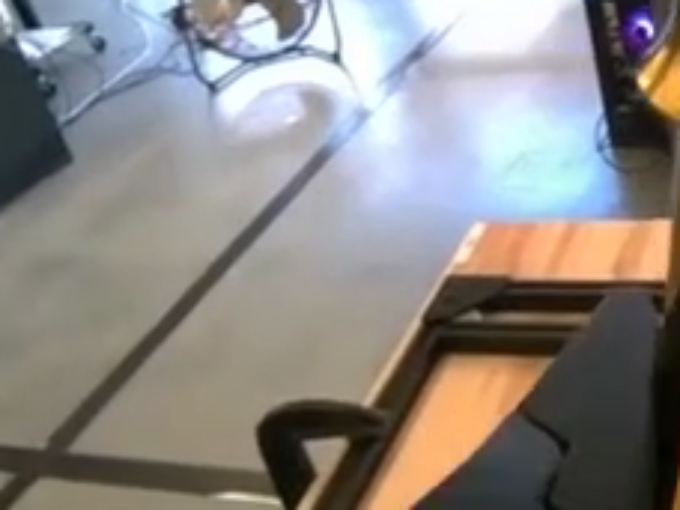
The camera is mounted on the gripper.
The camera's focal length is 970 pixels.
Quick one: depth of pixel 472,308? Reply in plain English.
It's about 83.3cm away.

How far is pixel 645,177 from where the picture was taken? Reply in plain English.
Roughly 270.0cm from the viewpoint.

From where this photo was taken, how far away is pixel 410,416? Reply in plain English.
76.9cm from the camera.

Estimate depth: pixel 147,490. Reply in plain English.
Roughly 226.0cm from the viewpoint.

